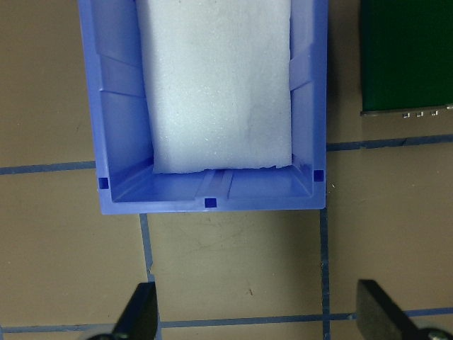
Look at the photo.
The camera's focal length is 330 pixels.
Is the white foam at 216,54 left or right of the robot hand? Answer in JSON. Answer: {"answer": "left"}
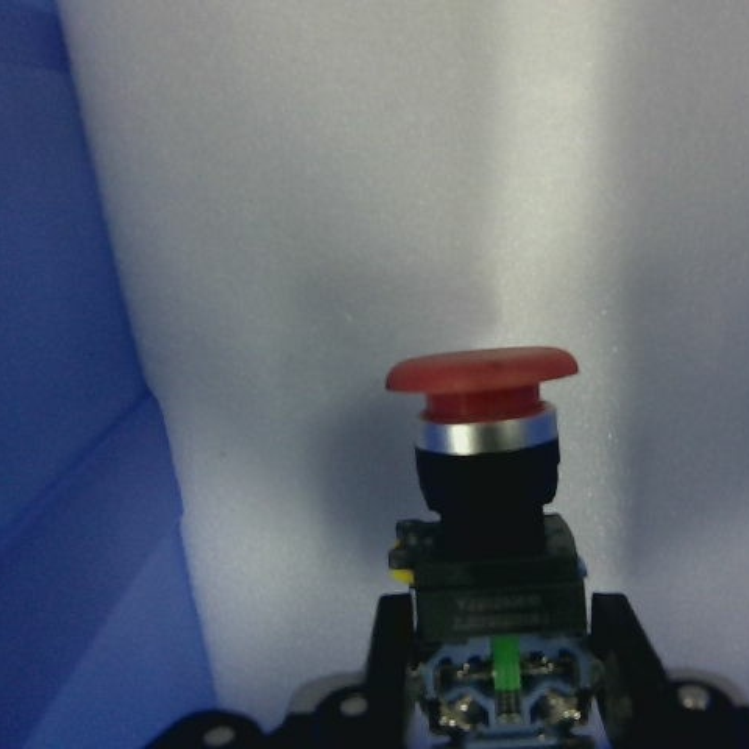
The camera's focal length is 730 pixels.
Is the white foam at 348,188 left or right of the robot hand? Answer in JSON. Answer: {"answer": "left"}
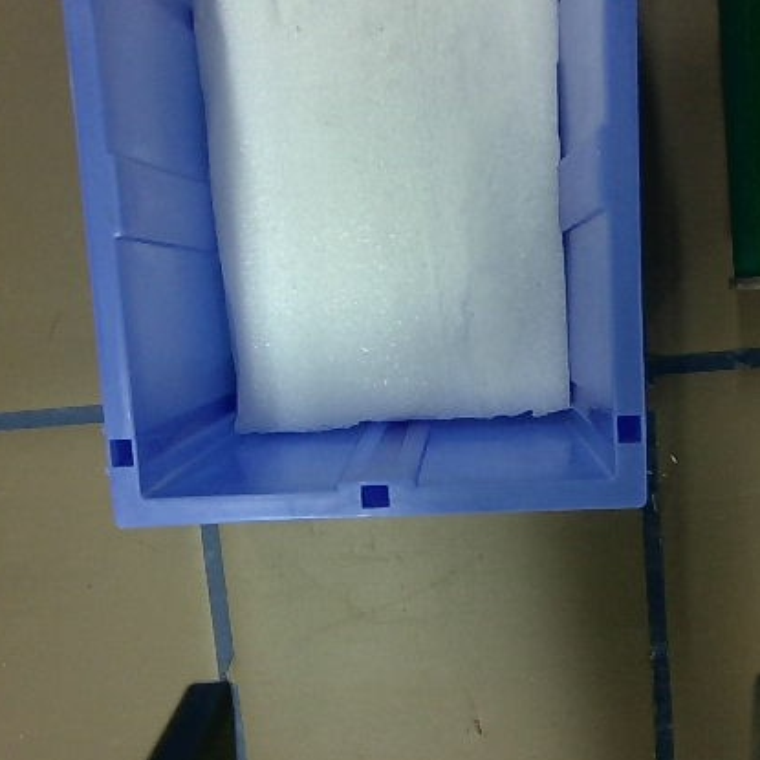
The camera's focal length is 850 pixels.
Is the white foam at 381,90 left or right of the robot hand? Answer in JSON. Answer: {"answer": "left"}
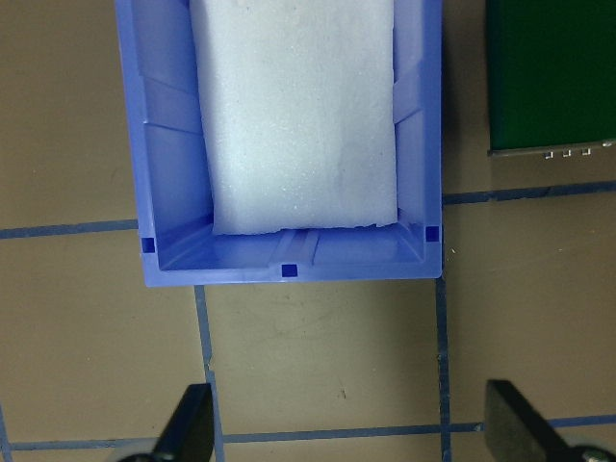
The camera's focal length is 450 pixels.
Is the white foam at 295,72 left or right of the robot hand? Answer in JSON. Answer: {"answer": "left"}
